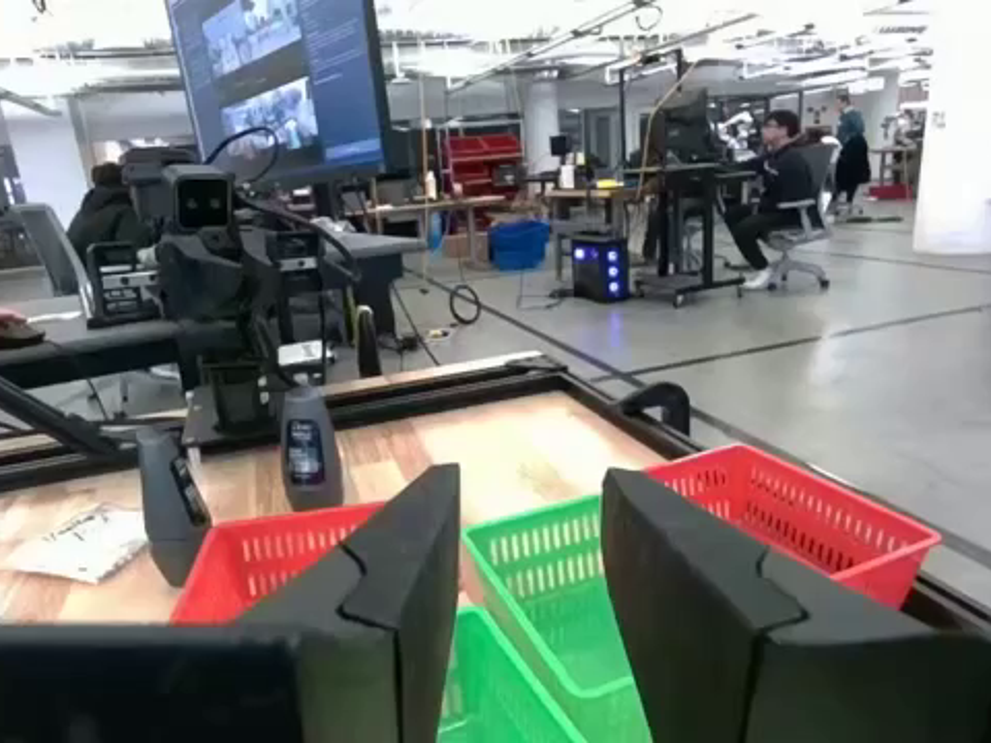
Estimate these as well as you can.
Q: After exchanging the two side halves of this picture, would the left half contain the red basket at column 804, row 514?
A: yes
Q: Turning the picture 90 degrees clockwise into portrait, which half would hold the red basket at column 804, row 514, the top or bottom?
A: bottom
